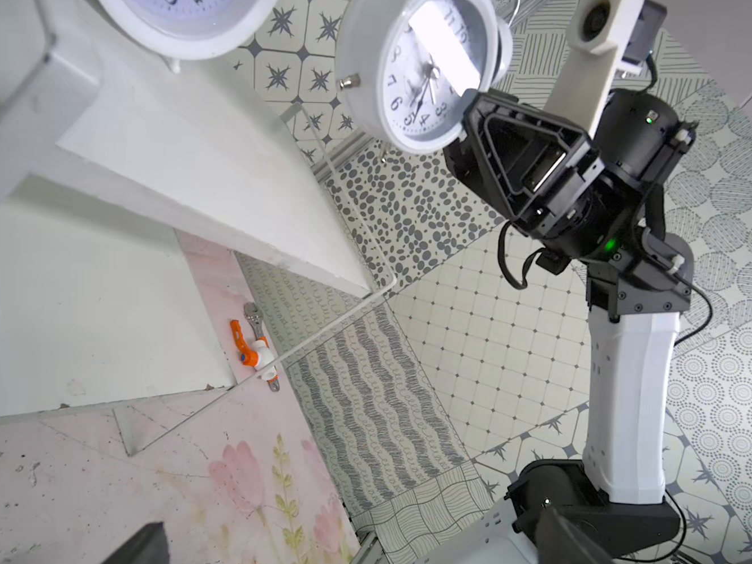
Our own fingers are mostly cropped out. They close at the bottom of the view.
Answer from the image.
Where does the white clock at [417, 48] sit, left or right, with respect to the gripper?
right

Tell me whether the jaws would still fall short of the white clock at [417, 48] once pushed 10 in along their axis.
no

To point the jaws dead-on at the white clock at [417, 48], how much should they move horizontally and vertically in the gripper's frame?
right: 1.3 in, up: 4.7 in

